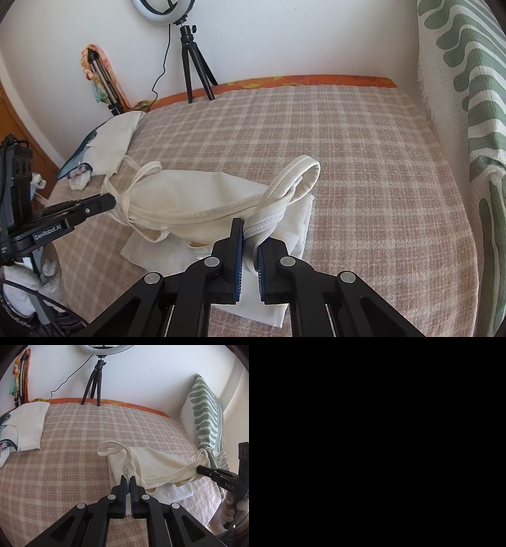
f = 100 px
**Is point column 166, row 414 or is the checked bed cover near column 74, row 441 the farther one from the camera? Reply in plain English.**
It would be point column 166, row 414.

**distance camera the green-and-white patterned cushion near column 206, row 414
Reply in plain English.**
15.6 in from the camera.

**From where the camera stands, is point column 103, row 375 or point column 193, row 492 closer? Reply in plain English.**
It looks like point column 193, row 492 is nearer.

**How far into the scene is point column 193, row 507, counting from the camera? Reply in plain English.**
6.8 in, roughly.

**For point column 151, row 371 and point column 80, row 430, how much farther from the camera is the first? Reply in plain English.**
It's 5.3 in farther away.

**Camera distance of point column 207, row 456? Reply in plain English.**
Somewhere near 6.6 in.

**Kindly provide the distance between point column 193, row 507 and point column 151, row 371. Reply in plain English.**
Straight line: 23.4 in.

